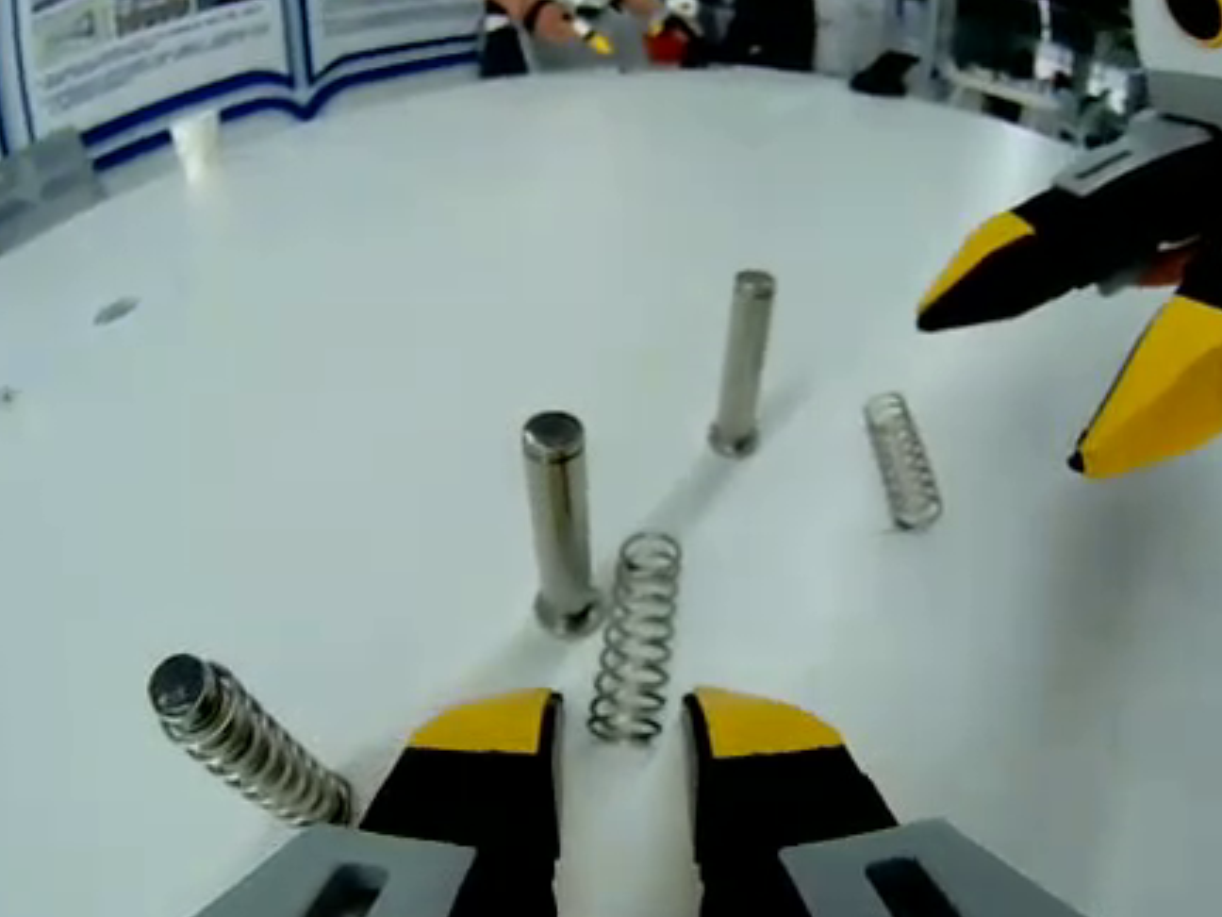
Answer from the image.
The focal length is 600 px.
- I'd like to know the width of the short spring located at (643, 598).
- The real width of the short spring located at (643, 598) is roughly 1.7 cm.
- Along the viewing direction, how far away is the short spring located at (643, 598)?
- The z-distance from the camera to the short spring located at (643, 598) is 14.5 cm.
